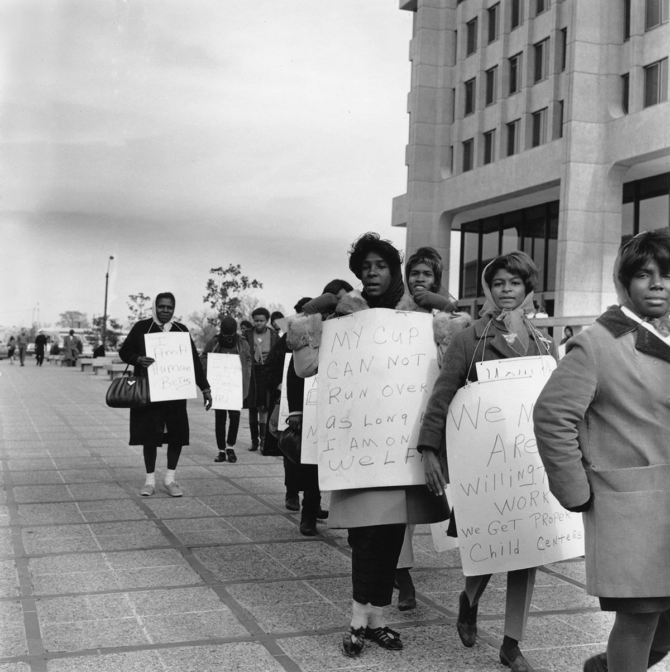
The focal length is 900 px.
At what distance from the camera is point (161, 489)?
29.0ft

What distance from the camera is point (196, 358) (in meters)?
8.75

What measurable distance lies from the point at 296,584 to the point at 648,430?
2981 mm

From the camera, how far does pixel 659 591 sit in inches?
113

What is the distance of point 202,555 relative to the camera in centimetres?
608

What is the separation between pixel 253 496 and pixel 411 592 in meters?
3.88

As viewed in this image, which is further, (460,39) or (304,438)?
(460,39)

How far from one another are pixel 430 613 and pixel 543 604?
683 millimetres

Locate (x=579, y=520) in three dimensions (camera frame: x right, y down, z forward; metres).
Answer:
(1.11, 0.84, 4.09)

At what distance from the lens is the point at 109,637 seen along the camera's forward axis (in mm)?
4258

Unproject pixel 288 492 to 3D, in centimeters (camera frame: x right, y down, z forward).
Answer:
(-40, 137, 786)

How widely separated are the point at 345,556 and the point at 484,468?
2.41 m

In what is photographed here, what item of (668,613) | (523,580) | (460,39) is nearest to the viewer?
(668,613)

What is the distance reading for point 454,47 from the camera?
1585 inches

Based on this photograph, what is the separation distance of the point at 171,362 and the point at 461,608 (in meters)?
4.84

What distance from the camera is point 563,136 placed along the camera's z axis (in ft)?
103

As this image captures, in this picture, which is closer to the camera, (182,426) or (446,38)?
(182,426)

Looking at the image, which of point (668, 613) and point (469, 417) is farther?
point (469, 417)

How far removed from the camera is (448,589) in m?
5.37

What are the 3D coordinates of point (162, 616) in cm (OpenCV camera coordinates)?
(-88, 144, 461)

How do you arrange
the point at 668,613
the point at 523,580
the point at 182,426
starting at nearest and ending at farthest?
the point at 668,613 → the point at 523,580 → the point at 182,426

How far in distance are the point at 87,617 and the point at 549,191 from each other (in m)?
31.8

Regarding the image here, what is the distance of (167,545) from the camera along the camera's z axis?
6344mm
